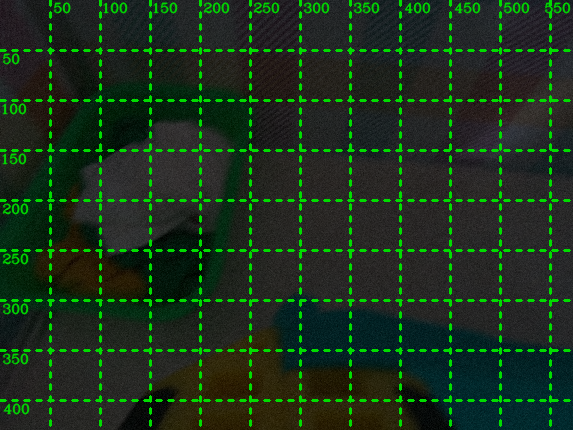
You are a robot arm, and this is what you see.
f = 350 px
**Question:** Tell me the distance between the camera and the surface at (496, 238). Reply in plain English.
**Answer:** Estimated at 53.5 centimetres.

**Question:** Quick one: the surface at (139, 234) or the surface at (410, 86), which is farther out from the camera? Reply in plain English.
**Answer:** The surface at (410, 86) is the more distant one.

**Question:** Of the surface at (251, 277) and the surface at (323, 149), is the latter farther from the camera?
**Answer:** Yes

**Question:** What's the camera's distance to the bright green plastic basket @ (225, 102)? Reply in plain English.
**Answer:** 55.2 centimetres or so.

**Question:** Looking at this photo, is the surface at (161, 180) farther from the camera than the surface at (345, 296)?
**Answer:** No

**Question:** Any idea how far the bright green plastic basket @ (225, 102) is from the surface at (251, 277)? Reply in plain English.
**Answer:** Around 27.5 centimetres, point to point.

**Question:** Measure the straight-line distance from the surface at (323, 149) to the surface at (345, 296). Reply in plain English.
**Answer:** I get 28.7 centimetres.

